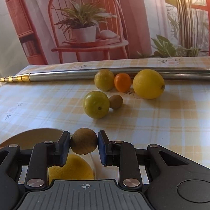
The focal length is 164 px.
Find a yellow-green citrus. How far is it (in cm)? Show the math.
Location: (104, 79)
Endpoints: (94, 80), (114, 80)
Size in pixels = 114 − 94 = 20 px
True size ≈ 4.9 cm
Distance from the camera = focal length × true size ÷ size in pixels = 164 × 4.9 ÷ 20 = 40.2 cm
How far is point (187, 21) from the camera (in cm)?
61.2
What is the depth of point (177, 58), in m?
0.46
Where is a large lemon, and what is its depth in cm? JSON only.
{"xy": [148, 84], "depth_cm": 30.6}
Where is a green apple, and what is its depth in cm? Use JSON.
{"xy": [95, 104], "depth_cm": 31.0}
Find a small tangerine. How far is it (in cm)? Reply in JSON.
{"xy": [122, 81], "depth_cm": 37.0}
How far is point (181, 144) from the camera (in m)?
0.22
